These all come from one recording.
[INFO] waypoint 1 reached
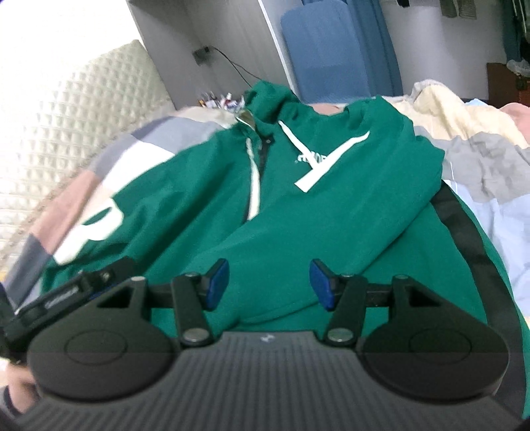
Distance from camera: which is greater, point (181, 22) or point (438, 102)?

point (181, 22)

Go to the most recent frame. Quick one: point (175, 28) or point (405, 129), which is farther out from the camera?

point (175, 28)

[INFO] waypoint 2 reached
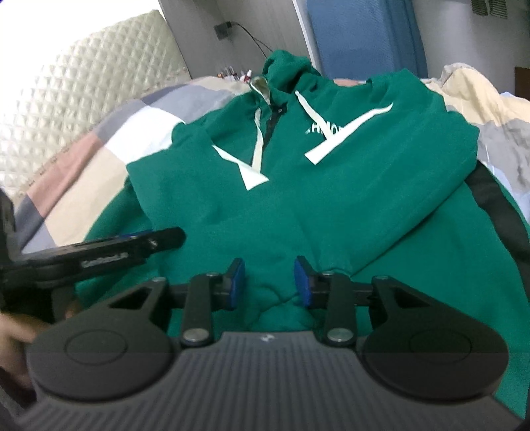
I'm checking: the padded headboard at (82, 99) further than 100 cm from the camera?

no

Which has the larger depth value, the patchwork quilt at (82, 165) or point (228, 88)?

point (228, 88)

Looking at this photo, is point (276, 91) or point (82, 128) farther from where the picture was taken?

point (82, 128)

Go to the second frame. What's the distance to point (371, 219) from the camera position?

20.3 cm

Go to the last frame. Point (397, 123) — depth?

29.3 cm

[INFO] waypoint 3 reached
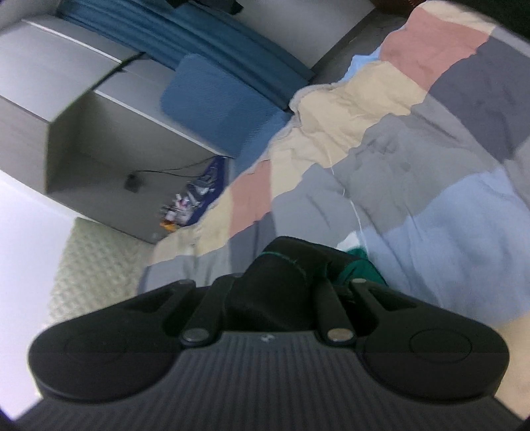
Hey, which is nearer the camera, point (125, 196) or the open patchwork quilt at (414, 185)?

the open patchwork quilt at (414, 185)

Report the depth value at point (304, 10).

145.2 cm

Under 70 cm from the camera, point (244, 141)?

no

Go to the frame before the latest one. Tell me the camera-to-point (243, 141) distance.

44.3 cm

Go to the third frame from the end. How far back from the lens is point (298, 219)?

32.5 cm

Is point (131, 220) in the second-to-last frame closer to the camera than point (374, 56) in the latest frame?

yes

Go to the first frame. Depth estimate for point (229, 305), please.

25.1 cm

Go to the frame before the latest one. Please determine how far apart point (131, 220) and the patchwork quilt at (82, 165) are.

34.0 cm

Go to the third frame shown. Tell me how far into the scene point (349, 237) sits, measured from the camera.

33.1 cm

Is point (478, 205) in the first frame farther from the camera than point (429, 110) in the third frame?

no

